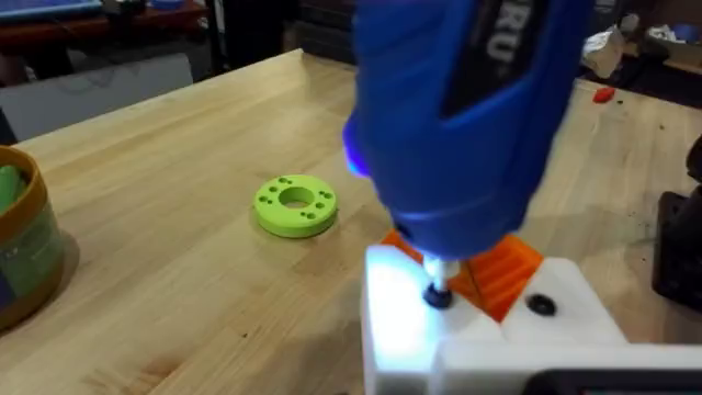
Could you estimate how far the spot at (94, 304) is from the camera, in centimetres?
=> 33.0
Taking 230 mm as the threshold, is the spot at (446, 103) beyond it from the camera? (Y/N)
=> N.
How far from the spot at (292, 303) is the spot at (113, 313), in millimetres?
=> 144
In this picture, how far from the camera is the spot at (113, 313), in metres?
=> 0.324
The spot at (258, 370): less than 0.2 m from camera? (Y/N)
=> N.
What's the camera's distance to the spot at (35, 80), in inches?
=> 49.3
